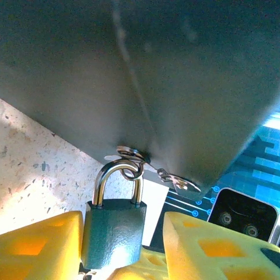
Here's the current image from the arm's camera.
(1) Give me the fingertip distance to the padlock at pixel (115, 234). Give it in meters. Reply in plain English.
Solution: I'd put it at 0.010 m.
